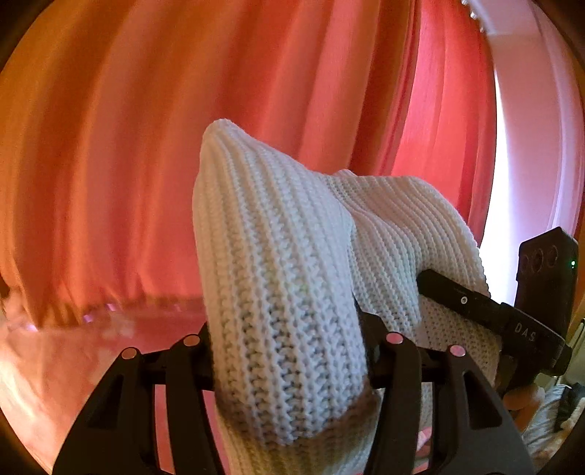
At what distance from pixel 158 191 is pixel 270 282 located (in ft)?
1.490

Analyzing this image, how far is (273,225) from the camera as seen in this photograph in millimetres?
97

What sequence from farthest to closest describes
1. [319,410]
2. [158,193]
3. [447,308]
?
[158,193]
[447,308]
[319,410]

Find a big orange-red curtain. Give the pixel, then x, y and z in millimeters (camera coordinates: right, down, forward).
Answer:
(182, 146), at (-221, -186, 400)

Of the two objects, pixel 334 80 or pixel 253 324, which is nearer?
pixel 253 324

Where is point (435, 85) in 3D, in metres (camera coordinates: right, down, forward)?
(0.591, -0.615, 0.615)

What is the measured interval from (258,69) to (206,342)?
0.484m

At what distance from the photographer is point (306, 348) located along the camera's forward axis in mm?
73

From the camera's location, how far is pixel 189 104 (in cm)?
36.0

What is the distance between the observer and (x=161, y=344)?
1.518 feet

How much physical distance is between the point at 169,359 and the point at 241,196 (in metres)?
0.079

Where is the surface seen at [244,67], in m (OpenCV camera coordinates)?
(-0.093, -0.348, 0.359)

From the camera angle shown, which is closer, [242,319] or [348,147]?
[242,319]

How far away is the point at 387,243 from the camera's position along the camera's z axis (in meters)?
0.150

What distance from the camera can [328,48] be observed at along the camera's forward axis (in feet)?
1.290

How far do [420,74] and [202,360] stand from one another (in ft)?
3.194

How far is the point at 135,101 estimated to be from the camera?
0.988 feet

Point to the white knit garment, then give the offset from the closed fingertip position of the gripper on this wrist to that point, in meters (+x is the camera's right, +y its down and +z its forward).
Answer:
[281,285], offset (-0.003, -0.017, -0.047)

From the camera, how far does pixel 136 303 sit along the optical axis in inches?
20.83
